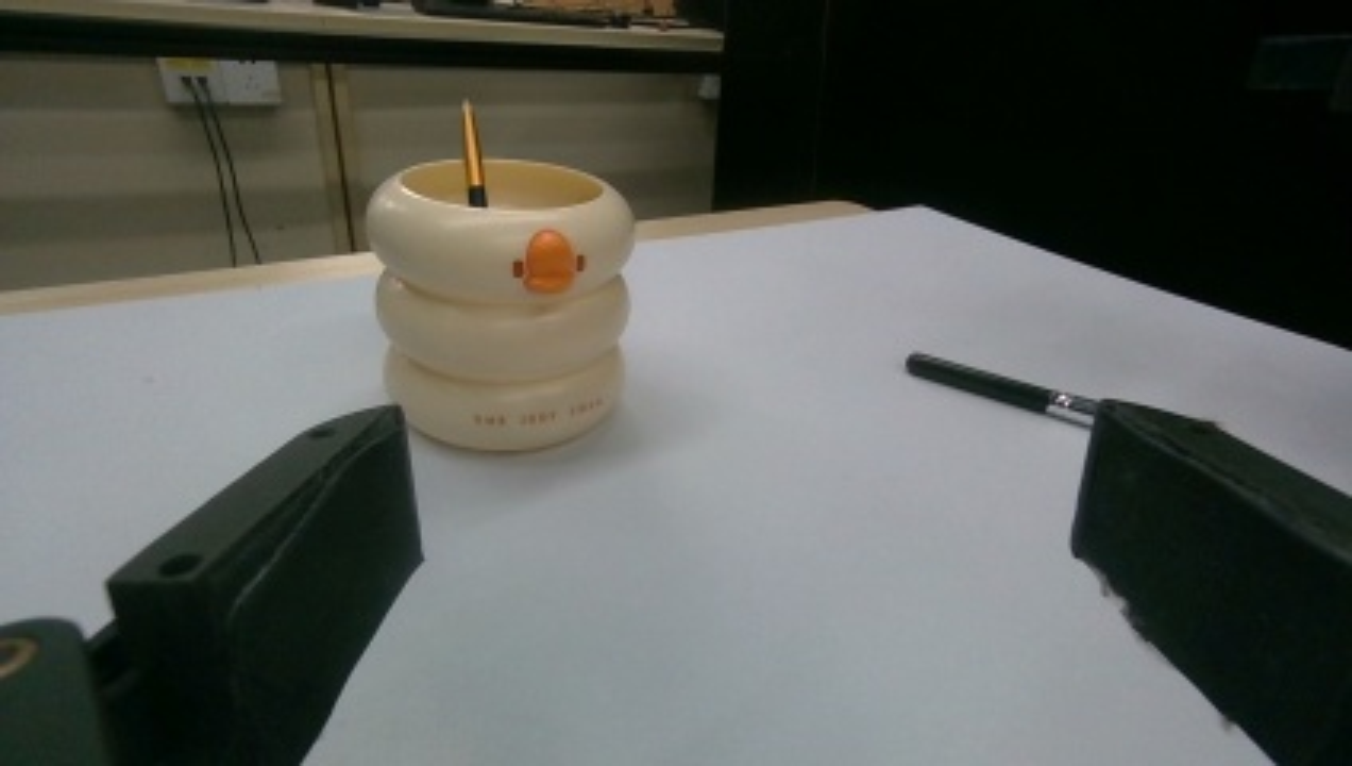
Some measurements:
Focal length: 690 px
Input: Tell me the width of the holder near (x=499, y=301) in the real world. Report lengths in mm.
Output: ~97 millimetres
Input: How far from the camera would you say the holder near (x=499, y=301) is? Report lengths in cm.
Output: ~24.5 centimetres
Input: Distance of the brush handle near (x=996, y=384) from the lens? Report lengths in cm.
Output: ~36.2 centimetres
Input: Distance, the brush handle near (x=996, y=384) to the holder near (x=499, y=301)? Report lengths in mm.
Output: ~260 millimetres
